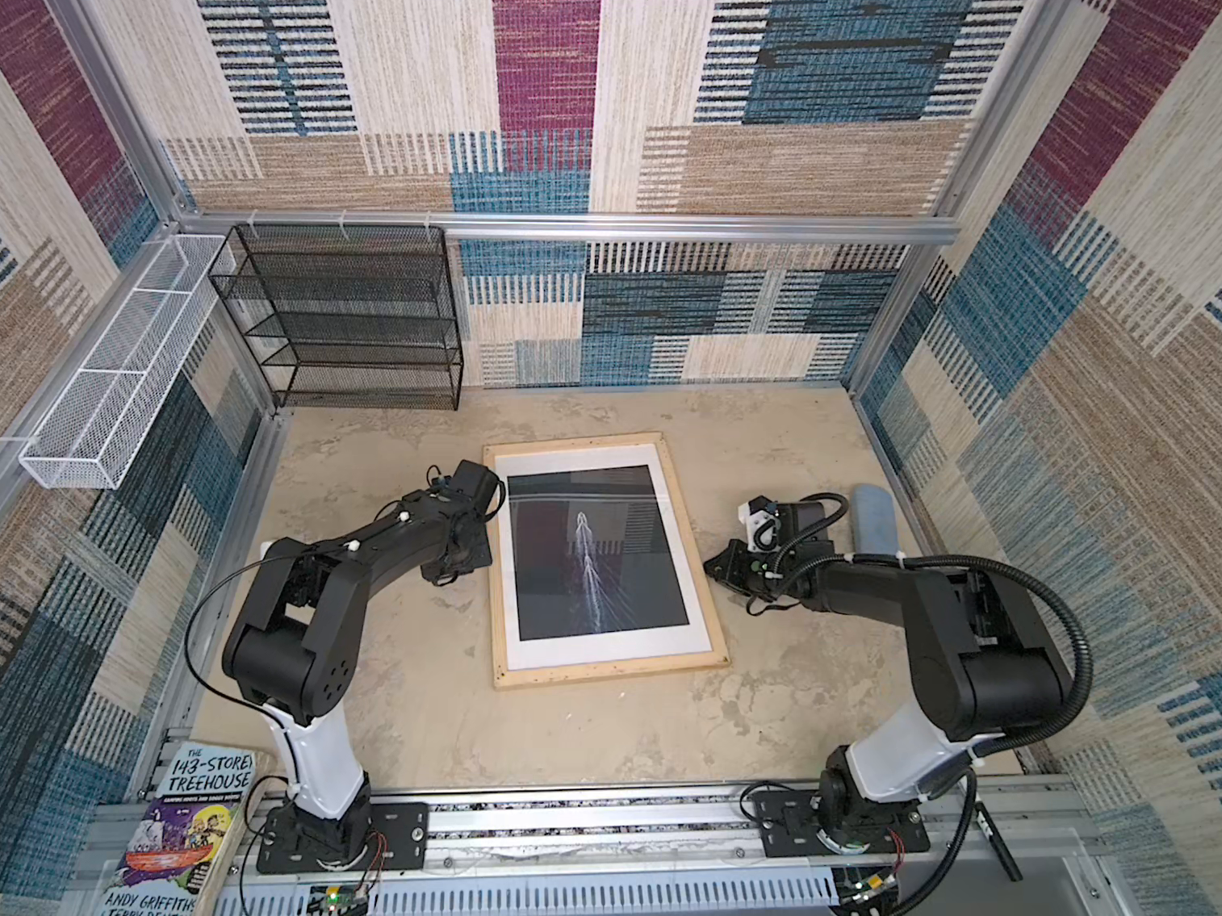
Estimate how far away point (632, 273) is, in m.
1.078
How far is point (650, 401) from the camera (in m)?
1.235
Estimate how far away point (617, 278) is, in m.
1.085
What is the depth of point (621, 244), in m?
1.030
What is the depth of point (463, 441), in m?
1.159
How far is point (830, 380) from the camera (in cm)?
127.7
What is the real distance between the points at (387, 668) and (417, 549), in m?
0.335
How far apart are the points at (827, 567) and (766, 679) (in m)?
0.258
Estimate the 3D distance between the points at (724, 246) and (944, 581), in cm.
70.1
